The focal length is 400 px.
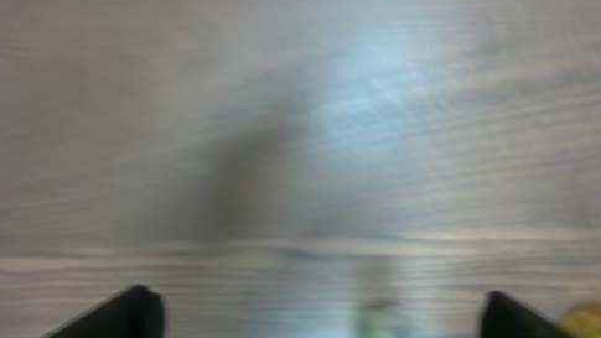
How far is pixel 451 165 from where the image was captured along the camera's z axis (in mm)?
255

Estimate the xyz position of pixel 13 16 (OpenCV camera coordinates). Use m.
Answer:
(-0.173, -0.092, 0.247)

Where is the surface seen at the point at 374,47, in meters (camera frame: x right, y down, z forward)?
(0.046, -0.076, 0.249)

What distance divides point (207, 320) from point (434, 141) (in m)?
0.19

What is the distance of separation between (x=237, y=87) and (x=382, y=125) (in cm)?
9.4

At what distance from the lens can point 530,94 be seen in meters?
0.25

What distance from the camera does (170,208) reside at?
25.9 centimetres

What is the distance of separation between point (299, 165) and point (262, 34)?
3.31 inches

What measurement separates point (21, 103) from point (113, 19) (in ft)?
0.25

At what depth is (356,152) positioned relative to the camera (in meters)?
0.26

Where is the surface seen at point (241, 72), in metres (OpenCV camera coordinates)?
(-0.037, -0.060, 0.250)

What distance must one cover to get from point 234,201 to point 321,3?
135 mm

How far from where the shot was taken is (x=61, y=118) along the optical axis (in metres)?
0.25

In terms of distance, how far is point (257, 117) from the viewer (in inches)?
9.96

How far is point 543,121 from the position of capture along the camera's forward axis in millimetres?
253

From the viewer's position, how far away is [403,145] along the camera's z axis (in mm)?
254

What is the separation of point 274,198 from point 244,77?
0.08m

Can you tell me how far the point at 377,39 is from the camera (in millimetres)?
248
